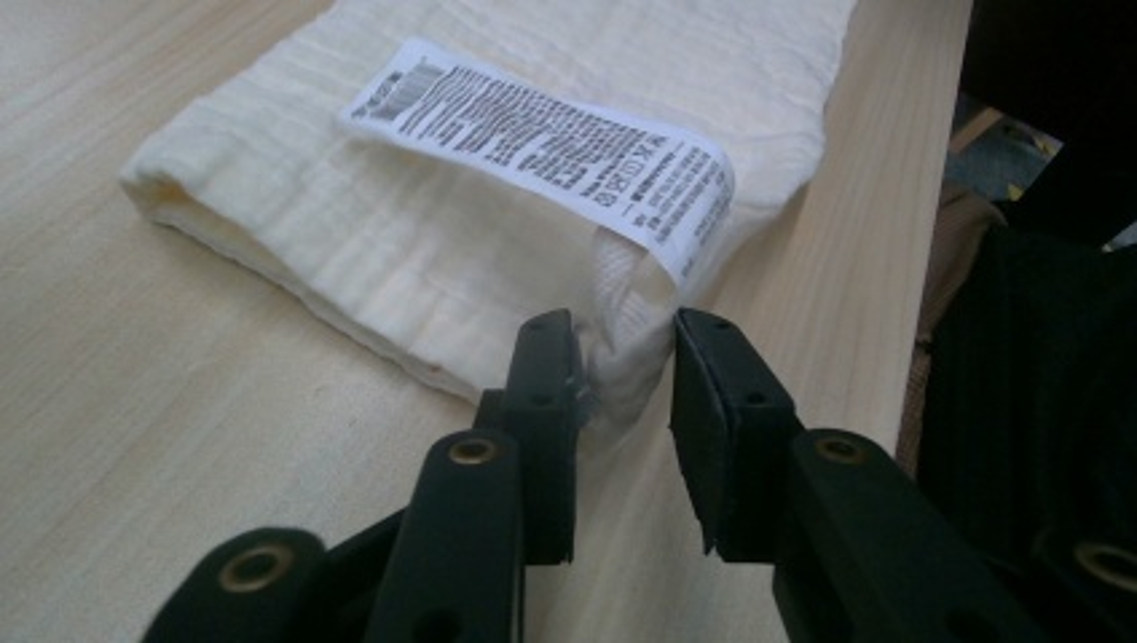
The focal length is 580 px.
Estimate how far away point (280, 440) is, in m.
0.12
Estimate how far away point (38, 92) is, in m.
0.14
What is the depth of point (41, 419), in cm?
10.7
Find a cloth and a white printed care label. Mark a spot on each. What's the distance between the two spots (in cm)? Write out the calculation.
Cloth: at (419, 253), depth ~ 12.6 cm
White printed care label: at (626, 167), depth ~ 10.6 cm
Offset across the image ~ 4.5 cm
Depth offset = 12.6 - 10.6 = 2.0 cm
Distance = sqrt(offset across the image**2 + depth offset**2) = sqrt(4.5**2 + 2.0**2) = 4.9 cm
